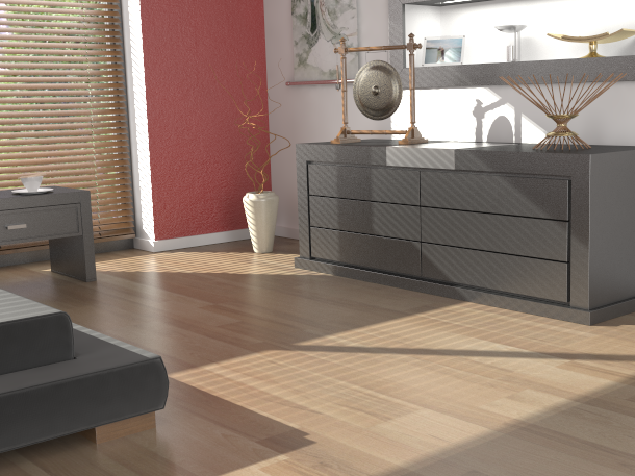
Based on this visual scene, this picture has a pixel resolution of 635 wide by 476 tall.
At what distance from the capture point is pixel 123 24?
5.17 meters

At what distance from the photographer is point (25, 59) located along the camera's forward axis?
484 centimetres

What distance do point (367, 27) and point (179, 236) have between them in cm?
158

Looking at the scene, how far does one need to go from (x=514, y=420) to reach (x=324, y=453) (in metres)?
0.51

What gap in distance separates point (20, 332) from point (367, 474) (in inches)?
35.9

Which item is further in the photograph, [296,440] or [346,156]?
[346,156]

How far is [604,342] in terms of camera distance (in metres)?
2.99

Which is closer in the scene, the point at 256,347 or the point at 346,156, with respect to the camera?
the point at 256,347

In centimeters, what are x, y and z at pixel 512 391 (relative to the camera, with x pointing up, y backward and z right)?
(-43, -254, 54)

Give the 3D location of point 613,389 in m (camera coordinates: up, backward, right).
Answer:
(-0.42, -2.52, 0.83)

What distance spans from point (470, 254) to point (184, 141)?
2175mm

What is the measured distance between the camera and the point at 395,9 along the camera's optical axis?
4595 mm

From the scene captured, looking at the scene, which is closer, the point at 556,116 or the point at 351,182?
the point at 556,116

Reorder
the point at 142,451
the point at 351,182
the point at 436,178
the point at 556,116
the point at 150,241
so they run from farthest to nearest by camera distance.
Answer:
the point at 150,241 → the point at 351,182 → the point at 436,178 → the point at 556,116 → the point at 142,451

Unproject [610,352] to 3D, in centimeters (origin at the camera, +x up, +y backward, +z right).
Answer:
(-36, -287, 93)

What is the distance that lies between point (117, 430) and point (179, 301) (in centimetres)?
158

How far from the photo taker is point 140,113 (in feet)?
16.9

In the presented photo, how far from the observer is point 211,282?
426 centimetres

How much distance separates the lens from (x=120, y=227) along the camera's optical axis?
5242mm

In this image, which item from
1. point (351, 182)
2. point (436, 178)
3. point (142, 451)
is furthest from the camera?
point (351, 182)

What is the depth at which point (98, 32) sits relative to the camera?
5.07m

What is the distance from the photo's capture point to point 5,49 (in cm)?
479

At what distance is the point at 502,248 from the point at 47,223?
205 cm
